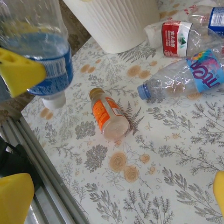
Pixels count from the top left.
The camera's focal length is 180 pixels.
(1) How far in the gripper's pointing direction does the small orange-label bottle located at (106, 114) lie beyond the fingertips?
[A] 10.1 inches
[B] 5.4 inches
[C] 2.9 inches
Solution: A
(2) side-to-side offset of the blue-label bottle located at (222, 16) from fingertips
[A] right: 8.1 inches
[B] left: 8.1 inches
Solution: A
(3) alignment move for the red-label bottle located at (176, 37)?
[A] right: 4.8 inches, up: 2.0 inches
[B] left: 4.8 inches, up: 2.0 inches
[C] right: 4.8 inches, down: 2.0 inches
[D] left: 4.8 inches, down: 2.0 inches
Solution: A
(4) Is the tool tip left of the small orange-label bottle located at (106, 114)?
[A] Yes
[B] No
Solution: B
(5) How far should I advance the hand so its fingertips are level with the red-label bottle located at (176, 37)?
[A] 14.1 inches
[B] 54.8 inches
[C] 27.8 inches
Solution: A
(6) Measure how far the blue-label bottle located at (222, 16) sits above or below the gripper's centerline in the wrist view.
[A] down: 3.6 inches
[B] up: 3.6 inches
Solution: B
